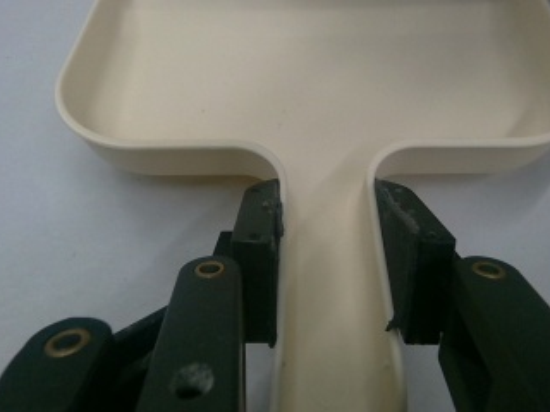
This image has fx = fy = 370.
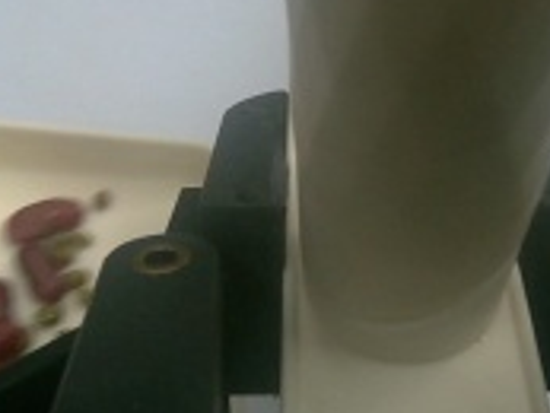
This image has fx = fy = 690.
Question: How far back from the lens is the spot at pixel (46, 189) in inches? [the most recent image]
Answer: 7.2 inches

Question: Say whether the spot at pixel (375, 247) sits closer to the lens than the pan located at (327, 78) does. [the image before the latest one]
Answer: Yep

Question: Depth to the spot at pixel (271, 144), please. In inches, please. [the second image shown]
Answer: 3.8 inches

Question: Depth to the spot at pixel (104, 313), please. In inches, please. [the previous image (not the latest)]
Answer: 4.6 inches

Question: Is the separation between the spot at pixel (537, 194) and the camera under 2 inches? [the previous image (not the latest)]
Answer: Nope

